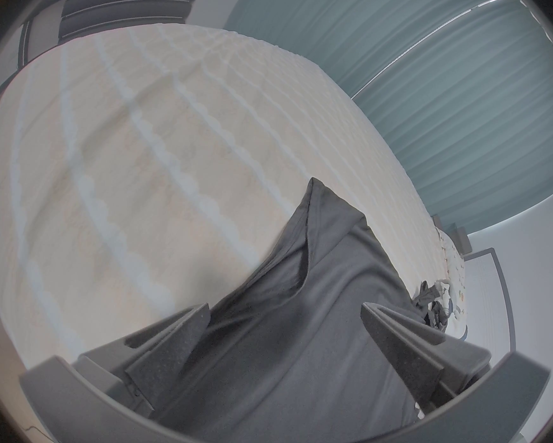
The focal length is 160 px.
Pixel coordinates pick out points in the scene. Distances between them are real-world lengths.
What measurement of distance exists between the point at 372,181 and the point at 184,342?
464mm

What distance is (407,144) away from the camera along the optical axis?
1034mm

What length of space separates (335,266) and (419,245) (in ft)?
1.731

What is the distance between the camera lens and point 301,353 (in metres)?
0.126

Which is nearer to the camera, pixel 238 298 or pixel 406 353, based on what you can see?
pixel 406 353

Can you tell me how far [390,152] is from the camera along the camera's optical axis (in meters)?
0.800

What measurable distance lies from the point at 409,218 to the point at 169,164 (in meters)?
0.682

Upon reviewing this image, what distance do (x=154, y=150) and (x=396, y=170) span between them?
91.2 cm

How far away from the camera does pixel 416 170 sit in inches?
43.01

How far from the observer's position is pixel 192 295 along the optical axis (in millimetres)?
106

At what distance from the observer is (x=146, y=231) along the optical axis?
106 mm

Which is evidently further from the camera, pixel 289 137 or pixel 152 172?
pixel 289 137

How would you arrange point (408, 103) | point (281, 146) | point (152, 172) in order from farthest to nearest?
point (408, 103), point (281, 146), point (152, 172)

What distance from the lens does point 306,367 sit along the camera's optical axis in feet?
0.400

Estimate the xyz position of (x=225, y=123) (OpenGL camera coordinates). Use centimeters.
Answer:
(-6.6, 12.6, -18.9)

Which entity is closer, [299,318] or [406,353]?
[406,353]

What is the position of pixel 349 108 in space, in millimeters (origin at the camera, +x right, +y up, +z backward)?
(349, 550, -659)

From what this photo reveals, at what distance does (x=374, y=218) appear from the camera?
303mm

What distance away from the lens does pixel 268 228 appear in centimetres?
16.5

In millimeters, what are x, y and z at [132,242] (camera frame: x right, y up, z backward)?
(-106, -14, -98)

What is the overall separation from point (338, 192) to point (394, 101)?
4.424 feet

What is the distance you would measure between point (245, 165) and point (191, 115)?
94 millimetres

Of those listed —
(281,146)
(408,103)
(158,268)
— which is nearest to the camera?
(158,268)
